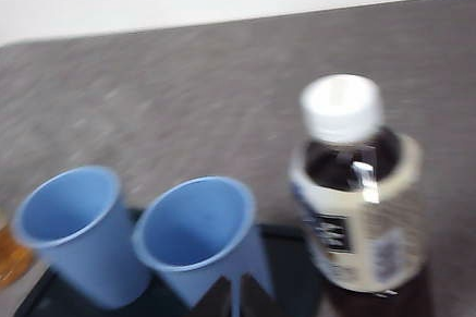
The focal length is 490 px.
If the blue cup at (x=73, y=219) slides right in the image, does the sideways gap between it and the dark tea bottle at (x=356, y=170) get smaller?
yes
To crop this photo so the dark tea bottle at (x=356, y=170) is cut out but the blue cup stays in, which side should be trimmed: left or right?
right
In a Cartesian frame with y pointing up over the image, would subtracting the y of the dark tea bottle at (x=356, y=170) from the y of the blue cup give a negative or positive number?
negative
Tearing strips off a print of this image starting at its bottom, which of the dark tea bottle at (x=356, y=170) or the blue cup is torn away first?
the blue cup
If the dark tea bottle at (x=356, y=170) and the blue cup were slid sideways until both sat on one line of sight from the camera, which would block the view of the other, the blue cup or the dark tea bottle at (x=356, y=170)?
the dark tea bottle
